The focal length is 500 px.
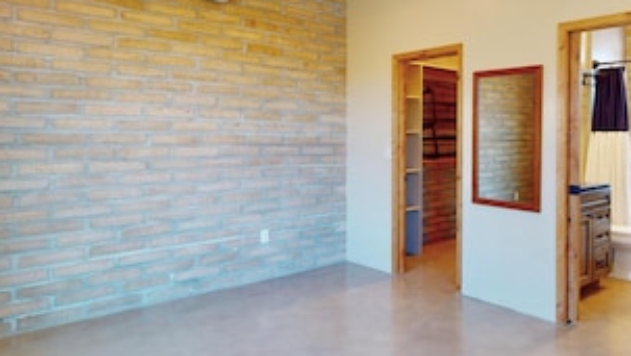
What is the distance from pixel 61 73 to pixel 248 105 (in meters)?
1.45

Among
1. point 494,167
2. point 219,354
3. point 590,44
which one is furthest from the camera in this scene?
point 590,44

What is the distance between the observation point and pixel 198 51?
4292 millimetres

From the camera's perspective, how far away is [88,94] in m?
3.87

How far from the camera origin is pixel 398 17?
14.9ft

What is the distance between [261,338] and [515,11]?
2.91 m

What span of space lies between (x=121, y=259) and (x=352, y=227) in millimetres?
2165

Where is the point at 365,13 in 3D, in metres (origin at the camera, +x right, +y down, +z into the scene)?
(0.53, -1.67, 4.91)

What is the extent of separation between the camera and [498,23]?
3602 mm

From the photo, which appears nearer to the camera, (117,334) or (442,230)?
(117,334)

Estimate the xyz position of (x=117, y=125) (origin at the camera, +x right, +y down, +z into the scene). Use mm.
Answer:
(-1431, -410, 4004)

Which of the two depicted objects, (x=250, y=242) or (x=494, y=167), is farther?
(x=250, y=242)

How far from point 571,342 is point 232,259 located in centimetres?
282

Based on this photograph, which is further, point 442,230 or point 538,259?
point 442,230

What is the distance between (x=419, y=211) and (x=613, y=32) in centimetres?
280

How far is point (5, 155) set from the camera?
3.62 meters

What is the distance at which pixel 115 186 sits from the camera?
4.04 meters

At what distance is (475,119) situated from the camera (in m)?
3.88

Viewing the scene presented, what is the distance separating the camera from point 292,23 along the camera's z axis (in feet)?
15.7

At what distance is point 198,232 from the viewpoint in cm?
444

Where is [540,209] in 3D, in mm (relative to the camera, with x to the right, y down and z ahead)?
(1626, 221, 3406)

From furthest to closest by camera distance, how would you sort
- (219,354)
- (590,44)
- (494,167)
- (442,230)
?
(442,230) > (590,44) > (494,167) > (219,354)

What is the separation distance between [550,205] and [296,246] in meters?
2.49
